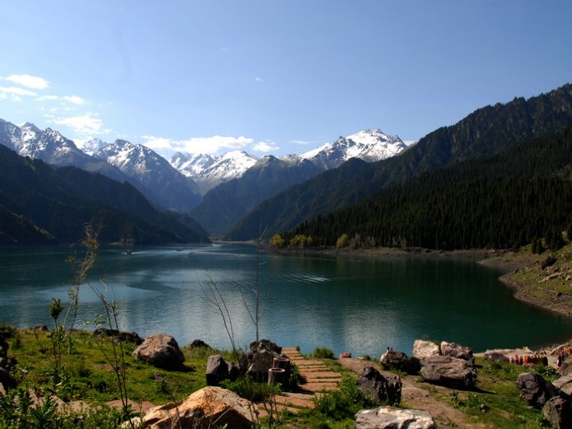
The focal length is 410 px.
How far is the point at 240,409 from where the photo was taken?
10332mm

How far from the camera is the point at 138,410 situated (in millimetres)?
11609

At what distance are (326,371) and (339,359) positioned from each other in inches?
160

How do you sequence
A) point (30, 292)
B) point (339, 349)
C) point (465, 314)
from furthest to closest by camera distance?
1. point (30, 292)
2. point (465, 314)
3. point (339, 349)

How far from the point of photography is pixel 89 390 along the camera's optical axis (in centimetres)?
1300

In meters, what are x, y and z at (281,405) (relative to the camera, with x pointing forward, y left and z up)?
(14.56, 0.16, -6.82)

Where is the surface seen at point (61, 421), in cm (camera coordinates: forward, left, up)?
(857, 464, -429)

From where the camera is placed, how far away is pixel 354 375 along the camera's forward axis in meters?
20.4

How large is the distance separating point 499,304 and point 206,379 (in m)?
62.4

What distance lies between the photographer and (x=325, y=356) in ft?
85.1

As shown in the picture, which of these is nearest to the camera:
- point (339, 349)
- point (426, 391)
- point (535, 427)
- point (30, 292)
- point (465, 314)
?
point (535, 427)

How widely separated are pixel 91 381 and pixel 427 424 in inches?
424

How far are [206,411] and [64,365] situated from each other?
8.11m

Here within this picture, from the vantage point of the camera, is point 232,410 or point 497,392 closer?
point 232,410

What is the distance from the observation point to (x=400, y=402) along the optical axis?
15.8 meters

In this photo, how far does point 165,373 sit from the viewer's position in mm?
17197

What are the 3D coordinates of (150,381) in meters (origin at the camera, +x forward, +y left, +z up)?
(15.42, 5.07, -6.28)

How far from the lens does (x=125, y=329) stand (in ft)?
157

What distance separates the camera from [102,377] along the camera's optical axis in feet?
47.1

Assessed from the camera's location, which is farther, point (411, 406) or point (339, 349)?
point (339, 349)

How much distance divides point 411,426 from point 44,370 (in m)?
11.5

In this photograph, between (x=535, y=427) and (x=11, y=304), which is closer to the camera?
(x=535, y=427)

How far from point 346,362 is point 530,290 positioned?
61449 millimetres
